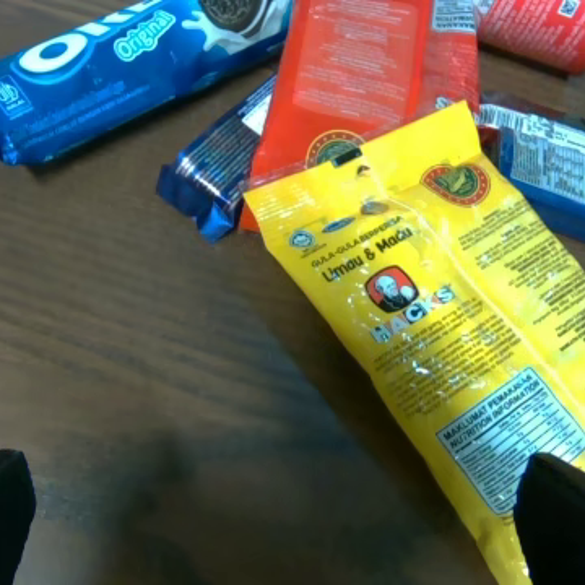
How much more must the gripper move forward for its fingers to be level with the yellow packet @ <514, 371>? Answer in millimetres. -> 77 mm
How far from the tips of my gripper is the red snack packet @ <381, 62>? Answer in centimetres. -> 19.6 cm
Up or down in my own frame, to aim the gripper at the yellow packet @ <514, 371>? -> down
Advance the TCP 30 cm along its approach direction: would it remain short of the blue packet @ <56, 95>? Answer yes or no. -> no
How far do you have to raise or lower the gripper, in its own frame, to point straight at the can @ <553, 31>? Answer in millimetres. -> 75 mm up
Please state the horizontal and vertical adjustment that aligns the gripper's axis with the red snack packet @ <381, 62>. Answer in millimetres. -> 49 mm right / 62 mm up
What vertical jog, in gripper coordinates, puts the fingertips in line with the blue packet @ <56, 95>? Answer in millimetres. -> 52 mm up
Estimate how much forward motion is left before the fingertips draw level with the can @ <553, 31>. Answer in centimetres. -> 23.8 cm
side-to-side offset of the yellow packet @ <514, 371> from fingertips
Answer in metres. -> 0.083 m right
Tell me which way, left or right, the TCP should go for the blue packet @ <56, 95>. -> left
